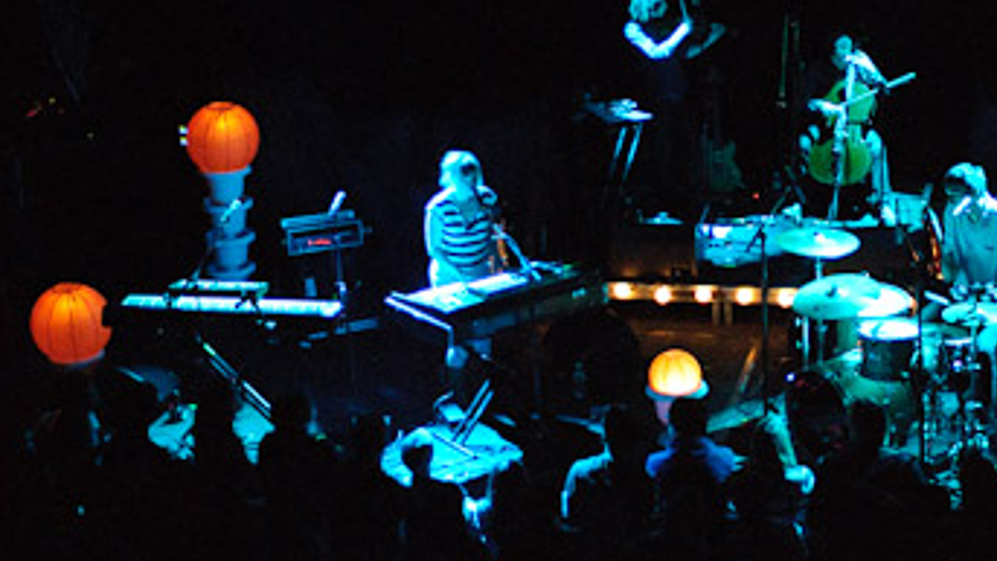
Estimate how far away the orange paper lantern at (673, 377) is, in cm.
799.2
